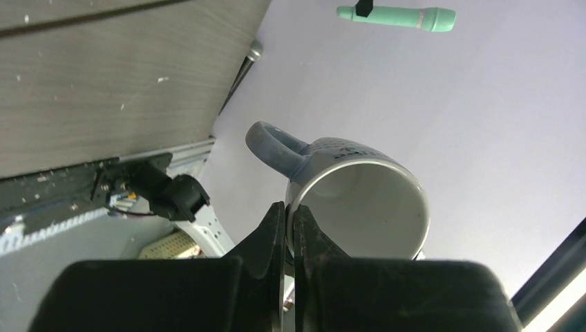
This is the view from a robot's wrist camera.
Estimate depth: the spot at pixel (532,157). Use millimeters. 711 millimeters
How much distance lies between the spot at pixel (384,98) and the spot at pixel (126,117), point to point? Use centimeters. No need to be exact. 58 centimeters
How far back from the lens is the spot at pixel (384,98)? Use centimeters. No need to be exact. 76 centimeters
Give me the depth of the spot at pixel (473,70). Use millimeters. 704 millimeters
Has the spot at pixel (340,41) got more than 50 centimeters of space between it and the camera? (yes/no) yes
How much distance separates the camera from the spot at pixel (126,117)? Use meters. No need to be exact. 0.49 meters
